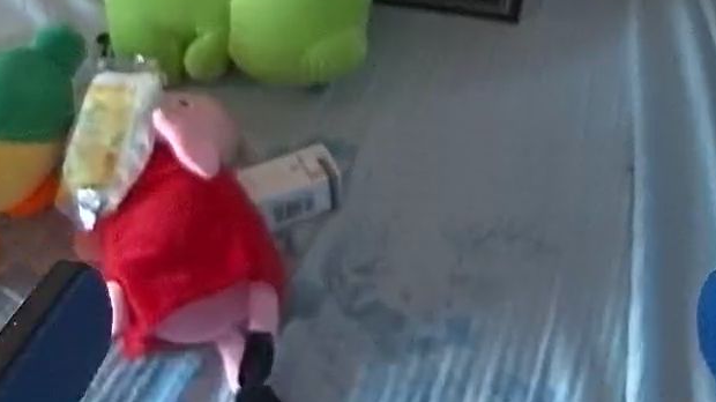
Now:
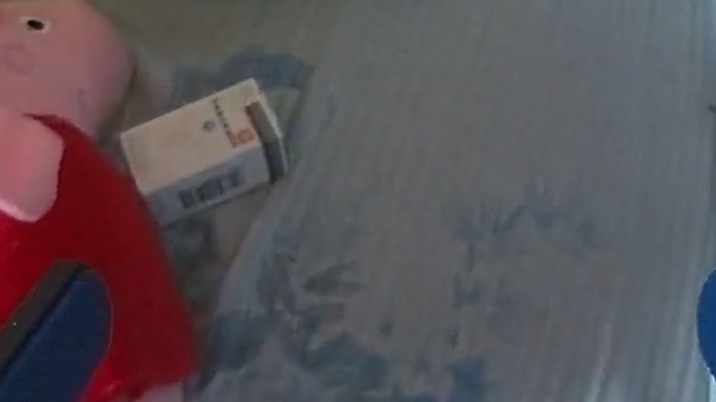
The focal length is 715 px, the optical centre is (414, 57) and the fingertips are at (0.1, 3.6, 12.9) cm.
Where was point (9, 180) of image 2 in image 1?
[199, 161]
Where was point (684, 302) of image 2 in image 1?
[609, 288]
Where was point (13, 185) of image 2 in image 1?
[201, 163]
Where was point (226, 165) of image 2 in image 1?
[305, 191]
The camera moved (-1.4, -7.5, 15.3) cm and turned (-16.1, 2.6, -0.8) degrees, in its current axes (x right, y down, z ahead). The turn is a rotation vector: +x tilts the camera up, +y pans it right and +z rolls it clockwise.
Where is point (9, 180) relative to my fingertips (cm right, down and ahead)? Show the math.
In image 1: (199, 161)
Lens distortion: large, but it mostly cancels out here
With the camera's turn undone = (199, 161) rotated by (16.1, -2.6, 0.8) degrees = (163, -45)
Shift in y = -45 - 180 = -225 px
Pixels from centre = -45 - 57 = -102 px
Depth = (focal length * move down - pixels from centre * move ahead) / shift = (715 * (-7.5) - (-102) * 15.3) / (-225) = (-5362.5 - (-1560.6)) / (-225) = -3801.9 / (-225) = 16.9 cm
Right of the camera ~ -11.0 cm
Down from the camera ~ 3.3 cm
Offset = (right, down, depth) - fingertips = (-11.0, 3.3, 16.9) - (0.1, 3.6, 12.9) = (-11.1, -0.3, 4.0) cm
Would closing now pinch that exact spot? no
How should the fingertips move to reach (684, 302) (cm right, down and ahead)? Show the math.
In image 1: (609, 288)
Lens distortion: large, but it mostly cancels out here
With the camera's turn undone = (609, 288) rotated by (16.1, -2.6, 0.8) degrees = (564, 80)
Shift in y = 80 - 302 = -222 px
Pixels from centre = 80 - 57 = 23 px
Depth = (focal length * move down - pixels from centre * move ahead) / shift = (715 * (-7.5) - 23 * 15.3) / (-222) = (-5362.5 - 351.9) / (-222) = -5714.4 / (-222) = 25.7 cm
Right of the camera ~ 10.7 cm
Down from the camera ~ 9.7 cm
Offset = (right, down, depth) - fingertips = (10.7, 9.7, 25.7) - (0.1, 3.6, 12.9) = (10.6, 6.1, 12.8) cm
Would closing now pinch that exact spot? no
